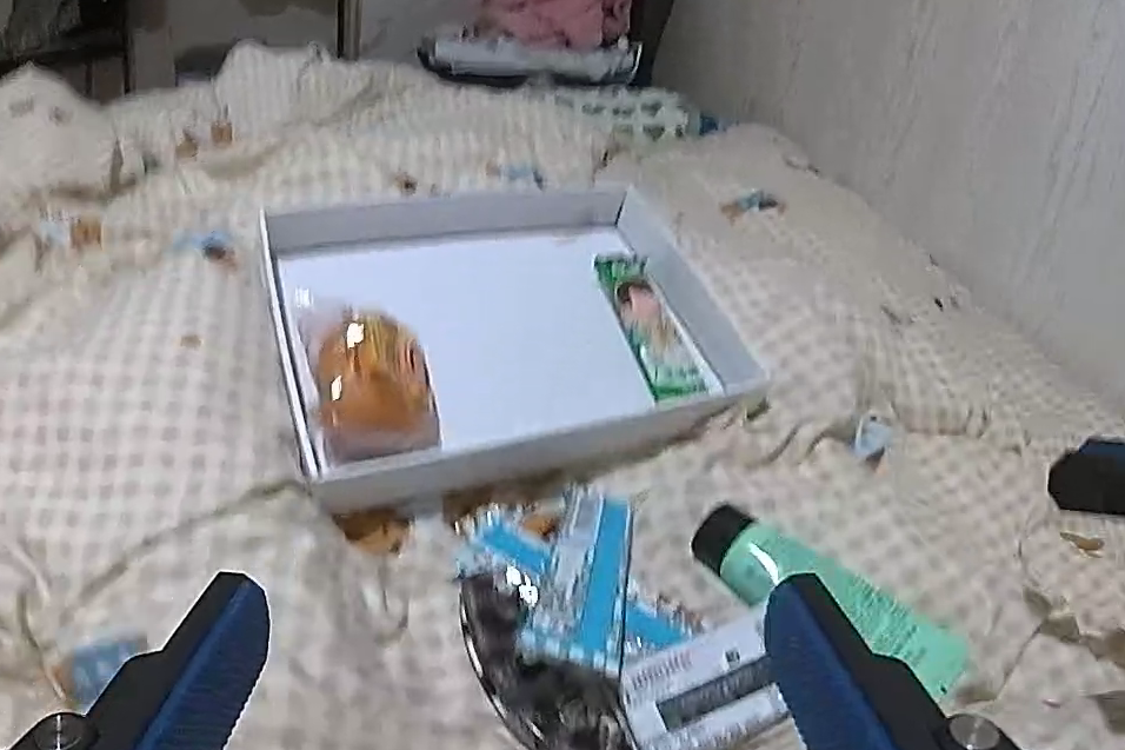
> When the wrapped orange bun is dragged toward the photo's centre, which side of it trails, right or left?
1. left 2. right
1.
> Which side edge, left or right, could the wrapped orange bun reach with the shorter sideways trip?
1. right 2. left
2.
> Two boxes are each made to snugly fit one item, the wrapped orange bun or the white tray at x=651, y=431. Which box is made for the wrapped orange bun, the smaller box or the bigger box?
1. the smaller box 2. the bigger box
1.
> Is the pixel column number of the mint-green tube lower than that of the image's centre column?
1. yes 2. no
2.
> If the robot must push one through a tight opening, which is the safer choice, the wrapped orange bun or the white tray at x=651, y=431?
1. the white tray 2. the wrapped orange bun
2.
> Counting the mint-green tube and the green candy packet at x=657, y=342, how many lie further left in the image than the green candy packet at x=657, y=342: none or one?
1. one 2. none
2.
